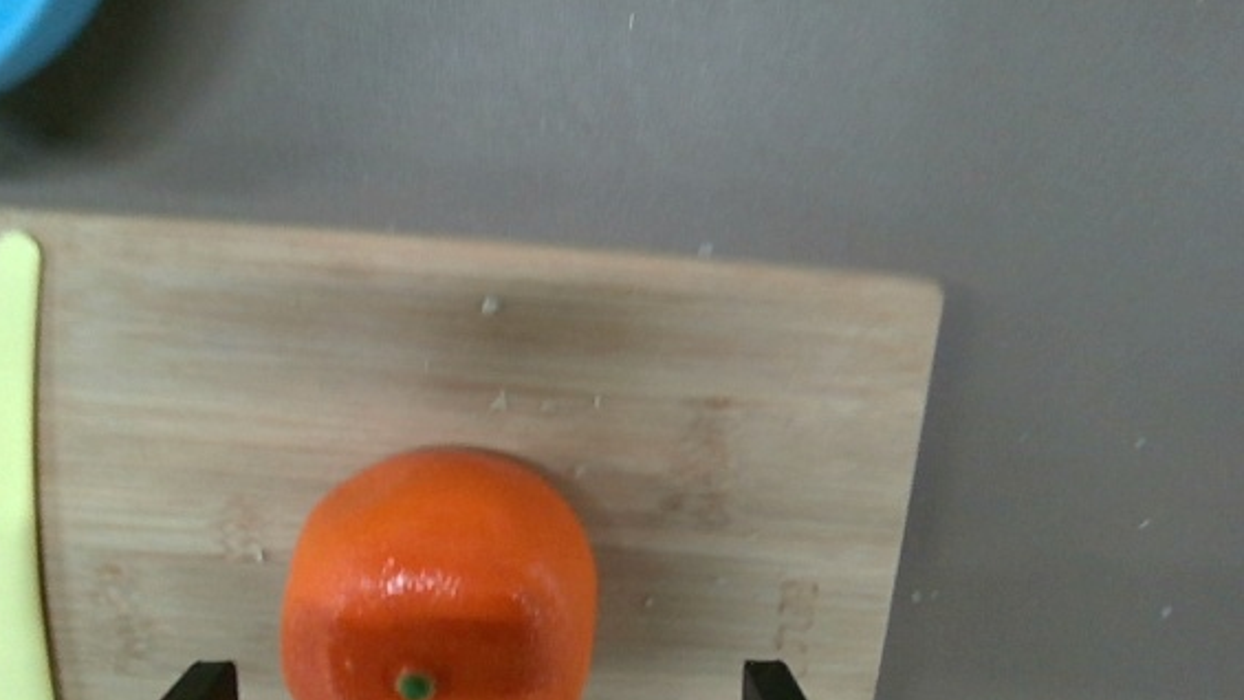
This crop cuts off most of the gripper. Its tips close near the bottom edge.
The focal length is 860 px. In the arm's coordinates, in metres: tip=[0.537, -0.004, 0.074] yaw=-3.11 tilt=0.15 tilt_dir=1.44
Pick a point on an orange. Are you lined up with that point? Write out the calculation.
Orange: at (439, 617)
Spot straight below the gripper: (497, 645)
Error right in the picture ≈ -0.012 m
Error up in the picture ≈ 0.007 m
Picture right, in the arm's axes = (cos(yaw), sin(yaw)) = (cos(-3.11), sin(-3.11)) = (-1.000, -0.032)
Picture up, in the arm's axes = (-sin(yaw), cos(yaw)) = (0.032, -1.000)
Move = error right * picture right + error up * picture up = -0.012 * (-1.000, -0.032) + 0.007 * (0.032, -1.000) = (0.012, -0.007) m
Target = tip + move = (0.537, -0.004) + (0.012, -0.007) = (0.549, -0.011) m
Distance to move = sqrt(0.012^2 + (-0.007)^2) = 0.014 m
Lined up (within 0.02 m)? 0.014 < 0.02, so yes
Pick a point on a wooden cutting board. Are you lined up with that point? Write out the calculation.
Wooden cutting board: at (723, 412)
Spot straight below the gripper: (497, 645)
Error right in the picture ≈ 0.056 m
Error up in the picture ≈ 0.031 m
Picture right, in the arm's axes = (cos(yaw), sin(yaw)) = (cos(-3.11), sin(-3.11)) = (-1.000, -0.032)
Picture up, in the arm's axes = (-sin(yaw), cos(yaw)) = (0.032, -1.000)
Move = error right * picture right + error up * picture up = 0.056 * (-1.000, -0.032) + 0.031 * (0.032, -1.000) = (-0.055, -0.033) m
Target = tip + move = (0.537, -0.004) + (-0.055, -0.033) = (0.482, -0.037) m
Distance to move = sqrt((-0.055)^2 + (-0.033)^2) = 0.064 m
Lined up (within 0.02 m)? 0.064 >= 0.02, so no
